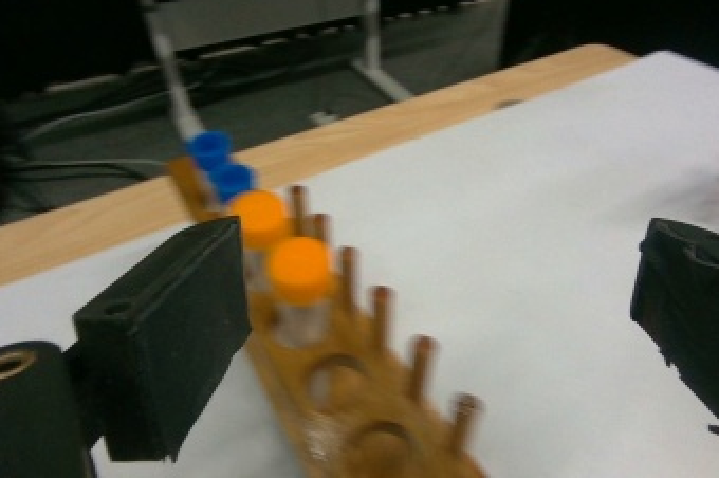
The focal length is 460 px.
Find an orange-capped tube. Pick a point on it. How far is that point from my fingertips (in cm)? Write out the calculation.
Where the fingertips would meet: at (436, 255), depth: about 11.4 cm
Orange-capped tube: at (299, 271), depth: about 14.3 cm
Ahead = object depth - fingertip depth = 14.3 - 11.4 = 2.9 cm
Right of the fingertips: about -4.0 cm
Down from the fingertips: about 0.7 cm
Straight-line distance = sqrt(ahead^2 + right^2 + down^2) = sqrt(2.9^2 + (-4.0)^2 + 0.7^2) = 5.0 cm
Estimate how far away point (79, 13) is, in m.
1.657
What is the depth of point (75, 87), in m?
1.770
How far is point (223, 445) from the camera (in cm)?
22.2
